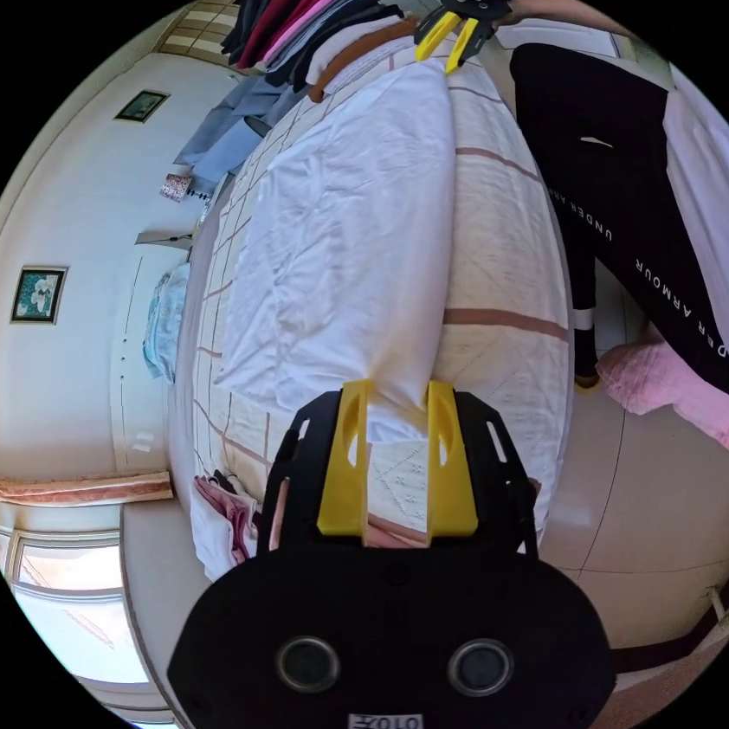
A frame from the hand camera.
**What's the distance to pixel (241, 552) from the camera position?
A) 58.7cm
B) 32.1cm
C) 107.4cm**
B) 32.1cm

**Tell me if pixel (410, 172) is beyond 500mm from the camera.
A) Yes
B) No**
B) No

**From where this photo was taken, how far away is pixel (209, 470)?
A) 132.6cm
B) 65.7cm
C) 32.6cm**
B) 65.7cm

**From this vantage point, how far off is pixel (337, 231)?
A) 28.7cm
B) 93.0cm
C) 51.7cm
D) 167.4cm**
A) 28.7cm

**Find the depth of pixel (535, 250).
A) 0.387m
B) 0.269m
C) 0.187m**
C) 0.187m

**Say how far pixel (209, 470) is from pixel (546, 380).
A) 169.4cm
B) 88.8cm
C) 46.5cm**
B) 88.8cm

